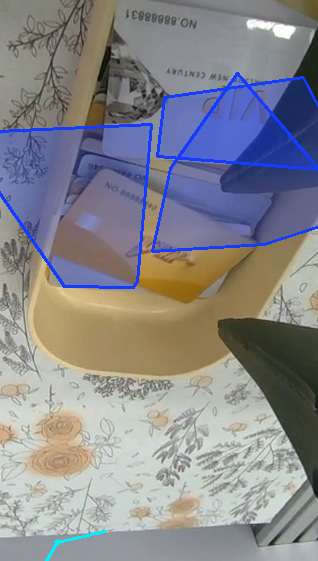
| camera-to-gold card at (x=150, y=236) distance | 215mm |
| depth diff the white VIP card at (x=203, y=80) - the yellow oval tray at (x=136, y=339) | -73mm |
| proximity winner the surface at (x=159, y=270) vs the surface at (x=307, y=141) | the surface at (x=307, y=141) |
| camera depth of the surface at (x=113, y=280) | 235mm |
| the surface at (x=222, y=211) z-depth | 213mm |
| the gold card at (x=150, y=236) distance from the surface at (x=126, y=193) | 26mm |
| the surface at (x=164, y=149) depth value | 181mm |
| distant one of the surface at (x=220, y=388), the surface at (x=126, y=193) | the surface at (x=220, y=388) |
